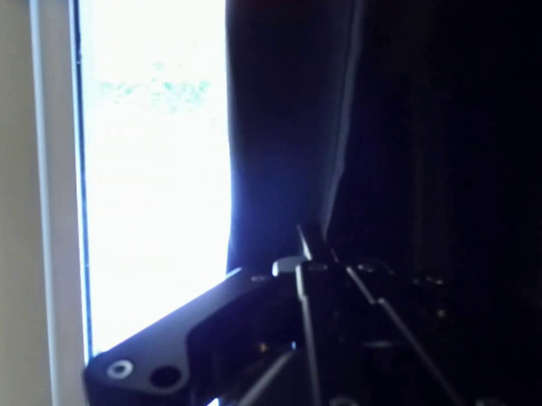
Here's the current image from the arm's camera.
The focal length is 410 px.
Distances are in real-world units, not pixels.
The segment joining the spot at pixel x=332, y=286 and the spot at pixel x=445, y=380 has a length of 0.05 m.
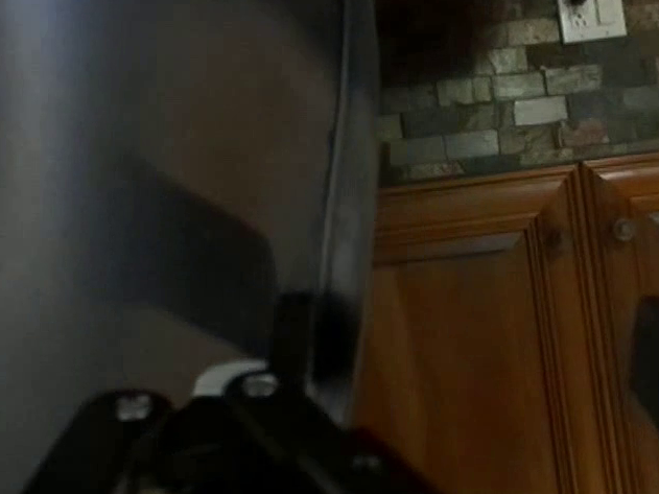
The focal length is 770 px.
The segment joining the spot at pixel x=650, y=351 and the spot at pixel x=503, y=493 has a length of 0.86 m.
